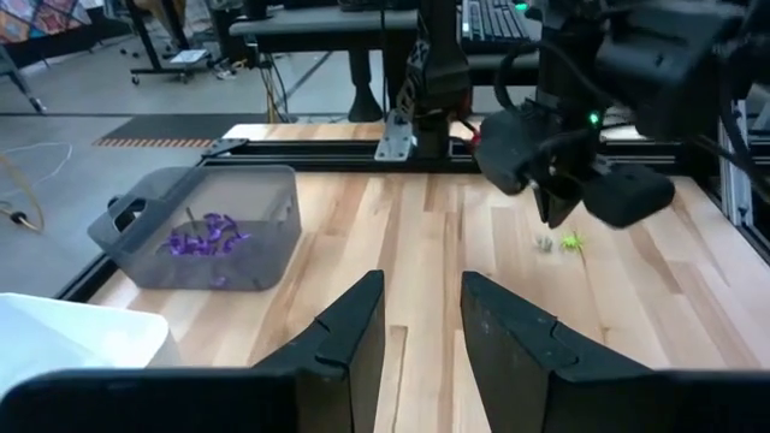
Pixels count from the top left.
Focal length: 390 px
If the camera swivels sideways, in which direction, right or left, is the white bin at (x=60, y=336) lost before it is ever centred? Right.
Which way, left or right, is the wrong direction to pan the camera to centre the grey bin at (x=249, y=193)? Right.
